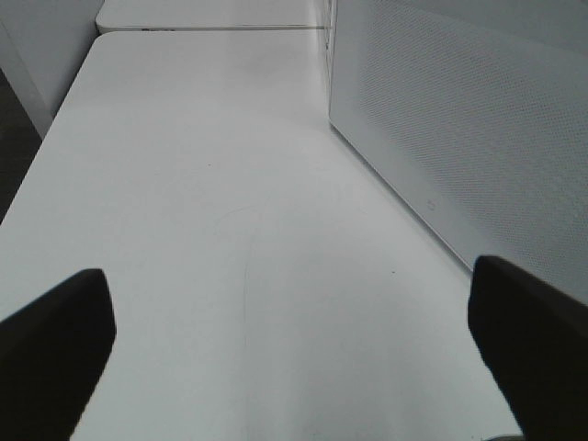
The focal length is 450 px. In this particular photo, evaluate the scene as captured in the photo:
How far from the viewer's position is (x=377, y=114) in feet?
1.462

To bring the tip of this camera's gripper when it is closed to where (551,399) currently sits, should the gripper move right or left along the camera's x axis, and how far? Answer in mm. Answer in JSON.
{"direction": "right", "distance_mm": 51}

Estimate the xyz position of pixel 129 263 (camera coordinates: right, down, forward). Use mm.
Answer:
(-152, 59, 425)

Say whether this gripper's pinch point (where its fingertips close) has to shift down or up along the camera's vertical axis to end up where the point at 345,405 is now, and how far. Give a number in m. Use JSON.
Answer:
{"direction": "down", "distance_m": 0.120}

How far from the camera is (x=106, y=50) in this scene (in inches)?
26.51

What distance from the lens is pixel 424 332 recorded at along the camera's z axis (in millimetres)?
375

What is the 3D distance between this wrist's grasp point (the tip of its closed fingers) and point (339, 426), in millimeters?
247

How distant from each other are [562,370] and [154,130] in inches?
20.76

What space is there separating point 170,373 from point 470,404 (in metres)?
0.228

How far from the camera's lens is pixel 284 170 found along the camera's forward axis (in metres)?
0.503

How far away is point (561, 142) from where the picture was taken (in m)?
0.277

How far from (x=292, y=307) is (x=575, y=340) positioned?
0.320 metres

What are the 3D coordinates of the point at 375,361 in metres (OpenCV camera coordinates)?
(0.065, 0.127, 0.359)

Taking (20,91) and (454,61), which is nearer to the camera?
(454,61)

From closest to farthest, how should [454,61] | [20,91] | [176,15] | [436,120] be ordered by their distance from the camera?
[454,61]
[436,120]
[20,91]
[176,15]

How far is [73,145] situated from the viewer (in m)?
0.537

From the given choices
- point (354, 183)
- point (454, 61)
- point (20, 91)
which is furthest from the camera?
point (20, 91)

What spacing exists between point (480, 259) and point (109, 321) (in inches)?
3.87

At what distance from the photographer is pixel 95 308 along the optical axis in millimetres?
111

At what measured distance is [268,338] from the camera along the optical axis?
373 mm

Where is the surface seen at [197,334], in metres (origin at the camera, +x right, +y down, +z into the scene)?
(-0.079, 0.111, 0.376)

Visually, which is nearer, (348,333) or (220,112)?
(348,333)

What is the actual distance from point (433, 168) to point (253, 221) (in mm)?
179

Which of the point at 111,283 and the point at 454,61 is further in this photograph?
the point at 111,283

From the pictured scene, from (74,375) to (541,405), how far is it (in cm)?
10.0

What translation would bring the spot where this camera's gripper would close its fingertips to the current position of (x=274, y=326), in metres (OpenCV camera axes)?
(-0.015, 0.074, 0.259)

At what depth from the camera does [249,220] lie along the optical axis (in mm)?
456
